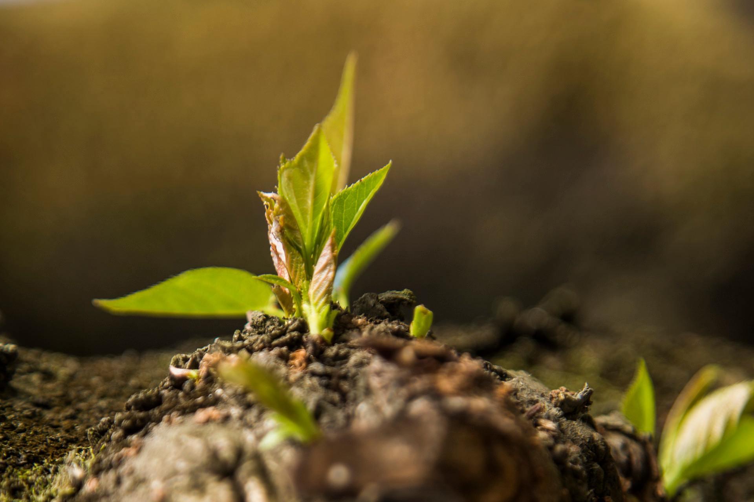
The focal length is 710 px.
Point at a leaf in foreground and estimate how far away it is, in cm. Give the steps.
Position in the image: (198, 295)
Endpoints: (94, 302), (270, 290)
Size in the image = sqrt((270 - 94)**2 + (302 - 290)**2) = 176 px
Physical size ~ 3.6 cm
Depth = focal length * physical size / size in the image = 710 * 3.6 / 176 = 14.5 cm
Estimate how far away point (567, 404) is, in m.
0.163
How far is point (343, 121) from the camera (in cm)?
16.6
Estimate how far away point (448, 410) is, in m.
0.112
